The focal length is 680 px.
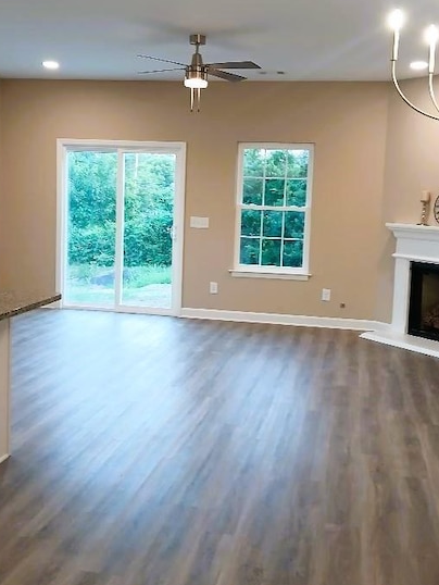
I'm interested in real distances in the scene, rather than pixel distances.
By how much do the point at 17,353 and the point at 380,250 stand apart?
157 inches

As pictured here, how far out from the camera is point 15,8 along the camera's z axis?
15.2 feet

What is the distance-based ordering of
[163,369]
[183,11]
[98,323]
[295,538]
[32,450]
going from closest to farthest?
[295,538] < [32,450] < [183,11] < [163,369] < [98,323]

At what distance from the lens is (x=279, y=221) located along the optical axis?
25.6 feet

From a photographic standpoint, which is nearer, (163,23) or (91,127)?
(163,23)

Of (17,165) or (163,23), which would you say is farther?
(17,165)

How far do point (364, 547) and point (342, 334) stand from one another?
14.9 ft

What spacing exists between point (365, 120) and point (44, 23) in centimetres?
373

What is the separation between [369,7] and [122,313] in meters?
4.86

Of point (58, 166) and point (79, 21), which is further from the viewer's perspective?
point (58, 166)

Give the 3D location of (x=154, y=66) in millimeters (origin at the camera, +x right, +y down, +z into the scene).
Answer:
(-664, -2317, 6844)

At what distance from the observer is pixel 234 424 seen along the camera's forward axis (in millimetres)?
4435

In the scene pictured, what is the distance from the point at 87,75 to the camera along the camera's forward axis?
7.56 m

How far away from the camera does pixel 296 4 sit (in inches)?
170

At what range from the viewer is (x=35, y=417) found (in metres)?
4.41

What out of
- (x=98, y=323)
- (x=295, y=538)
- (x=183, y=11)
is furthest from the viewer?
(x=98, y=323)

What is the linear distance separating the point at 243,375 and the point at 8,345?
238cm

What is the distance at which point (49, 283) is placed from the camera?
823 cm

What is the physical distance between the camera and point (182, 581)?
2670 mm

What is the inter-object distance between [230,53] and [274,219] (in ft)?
7.44

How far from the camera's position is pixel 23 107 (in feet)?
26.3

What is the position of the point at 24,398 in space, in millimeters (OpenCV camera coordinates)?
(-1372, 742, 4770)

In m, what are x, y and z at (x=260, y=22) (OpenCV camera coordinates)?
(0.29, -1.96, 4.82)
